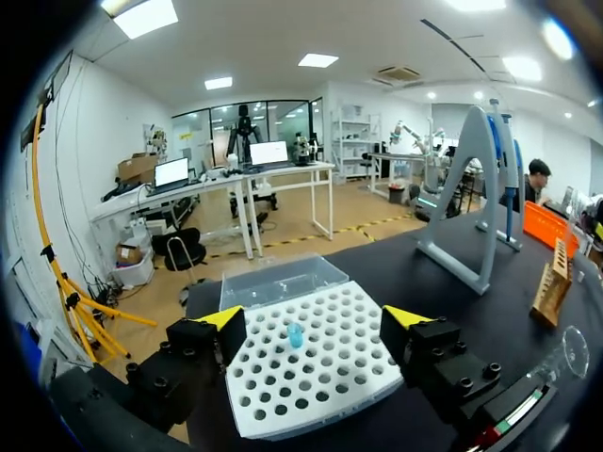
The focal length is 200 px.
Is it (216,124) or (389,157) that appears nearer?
(389,157)

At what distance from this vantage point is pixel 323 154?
198.13 inches

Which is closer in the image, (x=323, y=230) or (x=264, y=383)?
(x=264, y=383)

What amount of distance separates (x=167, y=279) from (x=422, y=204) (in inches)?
129.12

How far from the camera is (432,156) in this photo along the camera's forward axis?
241.0 cm

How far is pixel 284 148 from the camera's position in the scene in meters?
1.780

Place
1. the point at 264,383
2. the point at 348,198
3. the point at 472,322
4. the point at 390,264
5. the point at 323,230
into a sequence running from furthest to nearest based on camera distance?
the point at 348,198 → the point at 323,230 → the point at 390,264 → the point at 472,322 → the point at 264,383

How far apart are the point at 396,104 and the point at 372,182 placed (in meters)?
3.016

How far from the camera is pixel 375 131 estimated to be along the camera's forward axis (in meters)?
4.458

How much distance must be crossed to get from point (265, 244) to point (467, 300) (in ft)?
6.278

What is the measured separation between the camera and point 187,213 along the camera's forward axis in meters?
3.134

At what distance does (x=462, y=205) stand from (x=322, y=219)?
2548 millimetres

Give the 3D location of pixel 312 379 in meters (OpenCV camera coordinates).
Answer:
(0.001, 0.089, 0.101)

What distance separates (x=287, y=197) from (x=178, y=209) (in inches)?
73.24

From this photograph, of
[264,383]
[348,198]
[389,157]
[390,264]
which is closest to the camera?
[264,383]

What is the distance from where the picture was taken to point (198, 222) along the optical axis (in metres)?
2.705

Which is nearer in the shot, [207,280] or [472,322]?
[472,322]

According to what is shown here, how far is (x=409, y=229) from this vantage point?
2.164m

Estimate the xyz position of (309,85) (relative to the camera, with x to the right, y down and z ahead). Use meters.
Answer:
(-0.045, -3.981, 4.200)

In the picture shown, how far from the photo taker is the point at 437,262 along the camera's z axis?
30.8 centimetres

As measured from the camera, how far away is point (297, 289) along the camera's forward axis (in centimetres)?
23.8

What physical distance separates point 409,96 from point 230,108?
5.028 meters

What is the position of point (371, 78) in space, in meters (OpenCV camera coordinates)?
(1.354, -3.524, 3.309)
